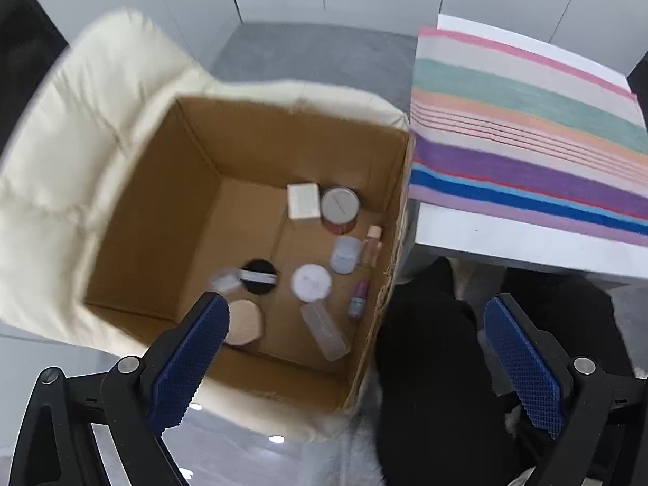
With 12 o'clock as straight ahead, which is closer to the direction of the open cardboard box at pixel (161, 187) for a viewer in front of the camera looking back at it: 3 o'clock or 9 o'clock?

3 o'clock.

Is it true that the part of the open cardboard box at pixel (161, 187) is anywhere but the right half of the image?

Yes.

